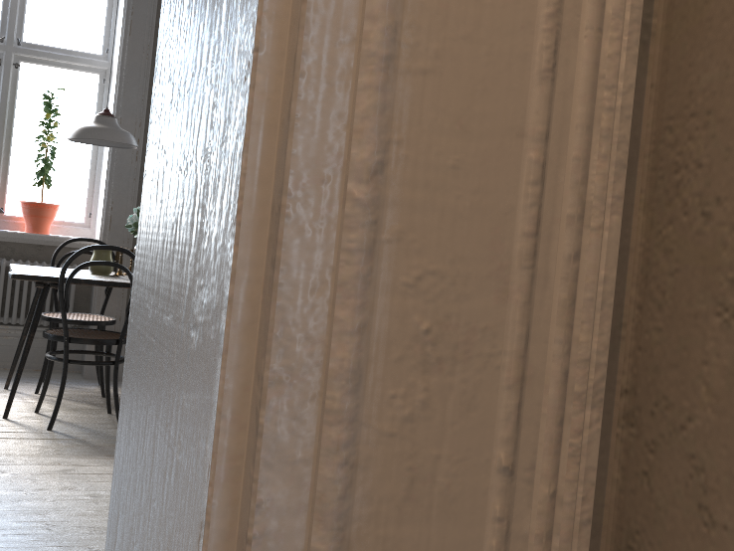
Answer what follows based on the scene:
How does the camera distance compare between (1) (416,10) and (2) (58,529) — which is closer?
(1) (416,10)

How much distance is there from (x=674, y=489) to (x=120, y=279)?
4431 mm

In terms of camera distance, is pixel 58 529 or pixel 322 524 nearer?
pixel 322 524

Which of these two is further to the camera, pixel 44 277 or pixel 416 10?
pixel 44 277

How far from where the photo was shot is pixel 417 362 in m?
0.46

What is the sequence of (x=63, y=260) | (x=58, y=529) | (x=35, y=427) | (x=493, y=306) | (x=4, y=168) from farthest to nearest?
1. (x=4, y=168)
2. (x=63, y=260)
3. (x=35, y=427)
4. (x=58, y=529)
5. (x=493, y=306)

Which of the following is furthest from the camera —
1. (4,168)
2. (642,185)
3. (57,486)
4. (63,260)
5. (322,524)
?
(4,168)

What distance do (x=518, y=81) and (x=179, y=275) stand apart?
0.25 meters

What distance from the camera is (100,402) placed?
504 cm

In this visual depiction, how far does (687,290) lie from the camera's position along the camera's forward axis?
1.64 ft

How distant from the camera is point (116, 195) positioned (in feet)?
18.8

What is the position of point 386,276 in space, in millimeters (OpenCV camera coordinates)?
(10, 1, 446)

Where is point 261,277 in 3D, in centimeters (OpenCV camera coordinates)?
(-5, 0, 45)

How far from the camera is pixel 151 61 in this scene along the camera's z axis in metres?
5.79

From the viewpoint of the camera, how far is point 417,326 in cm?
45

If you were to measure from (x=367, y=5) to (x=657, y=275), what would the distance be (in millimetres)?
237

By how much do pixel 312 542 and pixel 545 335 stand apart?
0.16 meters

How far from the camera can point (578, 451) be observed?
489mm

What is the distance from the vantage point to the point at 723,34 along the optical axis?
0.49 m

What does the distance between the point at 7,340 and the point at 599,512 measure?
228 inches

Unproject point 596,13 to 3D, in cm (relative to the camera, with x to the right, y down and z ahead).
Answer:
(13, -14, 48)

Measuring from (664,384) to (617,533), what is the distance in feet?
0.33

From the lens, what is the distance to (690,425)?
0.49m
